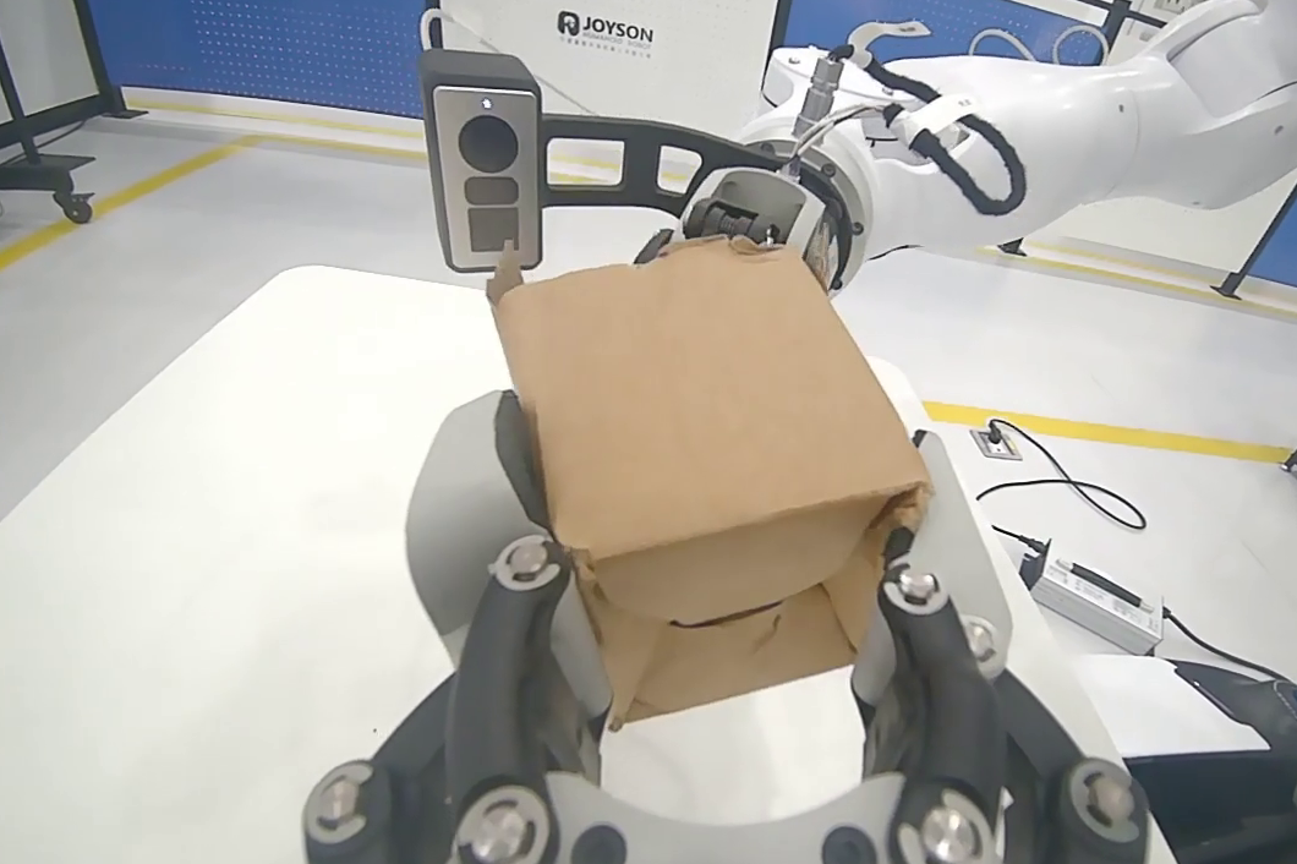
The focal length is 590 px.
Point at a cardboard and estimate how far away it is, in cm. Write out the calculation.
Position in the image: (733, 471)
Edge pixels: (546, 500), (891, 407)
Size in the image = √((891 − 546)² + (500 − 407)²) = 357 px
True size ≈ 6.3 cm
Distance from the camera = focal length × true size / size in the image = 590 × 6.3 / 357 = 10.4 cm
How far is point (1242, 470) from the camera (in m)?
1.788
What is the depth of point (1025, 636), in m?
0.367
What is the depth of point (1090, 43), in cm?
249.8
